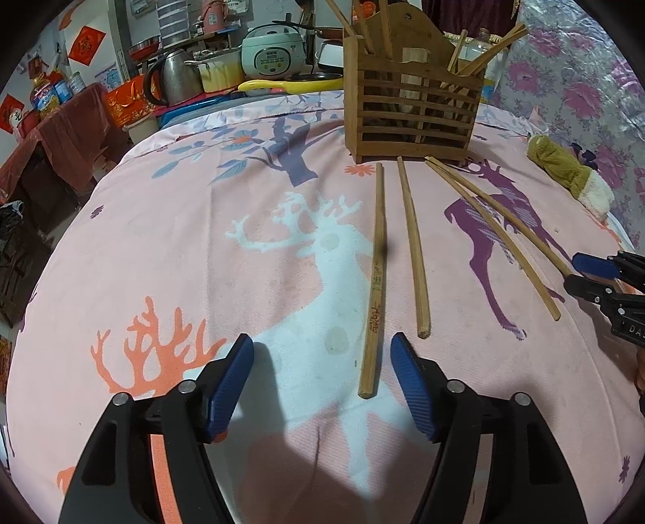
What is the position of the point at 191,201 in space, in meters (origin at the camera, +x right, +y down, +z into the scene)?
(-0.123, -0.068, 0.200)

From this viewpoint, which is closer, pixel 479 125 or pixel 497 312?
pixel 497 312

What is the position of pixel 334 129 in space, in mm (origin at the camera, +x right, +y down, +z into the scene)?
(14, -198, 298)

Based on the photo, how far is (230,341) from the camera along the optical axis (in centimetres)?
12.1

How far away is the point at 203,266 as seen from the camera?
0.501ft

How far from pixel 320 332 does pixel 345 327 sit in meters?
0.013

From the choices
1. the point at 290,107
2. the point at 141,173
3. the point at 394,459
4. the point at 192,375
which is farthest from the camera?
the point at 290,107

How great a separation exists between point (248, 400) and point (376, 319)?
0.078 meters

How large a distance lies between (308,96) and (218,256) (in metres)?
0.434

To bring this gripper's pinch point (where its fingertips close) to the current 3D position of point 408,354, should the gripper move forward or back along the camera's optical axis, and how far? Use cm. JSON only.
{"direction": "back", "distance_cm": 3.5}

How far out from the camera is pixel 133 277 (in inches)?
5.81

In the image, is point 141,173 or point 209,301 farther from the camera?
point 141,173

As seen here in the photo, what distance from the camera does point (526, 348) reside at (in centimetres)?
11.3

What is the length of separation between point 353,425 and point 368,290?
0.246 ft

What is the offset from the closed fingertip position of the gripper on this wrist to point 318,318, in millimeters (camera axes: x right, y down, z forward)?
(-3, -11, 0)

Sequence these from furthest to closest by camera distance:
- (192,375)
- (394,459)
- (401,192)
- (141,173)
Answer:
(141,173) → (401,192) → (192,375) → (394,459)

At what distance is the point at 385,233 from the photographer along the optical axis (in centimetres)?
17.0

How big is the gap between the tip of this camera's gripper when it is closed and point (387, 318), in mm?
36

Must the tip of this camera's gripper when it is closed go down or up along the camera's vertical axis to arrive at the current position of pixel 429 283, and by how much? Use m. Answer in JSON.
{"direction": "up", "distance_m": 0.029}

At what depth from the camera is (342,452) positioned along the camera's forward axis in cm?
8.9

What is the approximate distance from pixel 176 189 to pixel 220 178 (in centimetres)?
5.2

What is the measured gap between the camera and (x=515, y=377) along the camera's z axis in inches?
4.05

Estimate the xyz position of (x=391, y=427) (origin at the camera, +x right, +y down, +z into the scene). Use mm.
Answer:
(31, 70, 95)

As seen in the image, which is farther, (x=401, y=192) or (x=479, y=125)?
(x=479, y=125)

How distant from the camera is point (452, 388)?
0.071 m

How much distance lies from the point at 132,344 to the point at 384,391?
0.148m

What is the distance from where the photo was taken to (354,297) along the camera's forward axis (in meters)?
0.138
